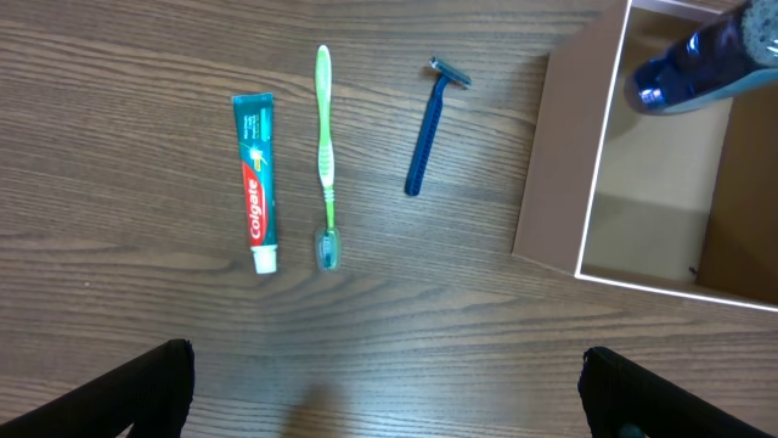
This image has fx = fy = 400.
To line the gripper up with the bottle seen at <720, 62>, it needs to move 20 centimeters to the right.
Counting only the direction the gripper points, the bottle seen at <720, 62> is ahead of the jaw tips by 18 centimeters.
